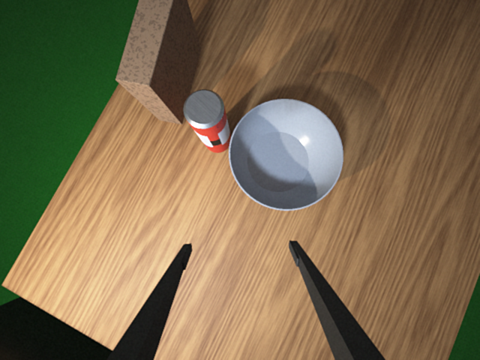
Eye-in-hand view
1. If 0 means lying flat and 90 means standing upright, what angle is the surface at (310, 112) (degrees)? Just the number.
85
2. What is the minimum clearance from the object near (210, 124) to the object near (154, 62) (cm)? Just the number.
5.4
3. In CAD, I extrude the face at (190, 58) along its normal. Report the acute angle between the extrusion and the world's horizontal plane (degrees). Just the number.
0
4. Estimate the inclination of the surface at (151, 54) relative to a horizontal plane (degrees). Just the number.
0
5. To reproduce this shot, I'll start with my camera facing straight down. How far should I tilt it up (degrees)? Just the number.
6
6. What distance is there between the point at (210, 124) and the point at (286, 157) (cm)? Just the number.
17.7
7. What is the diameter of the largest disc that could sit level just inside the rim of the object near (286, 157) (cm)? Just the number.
17.4
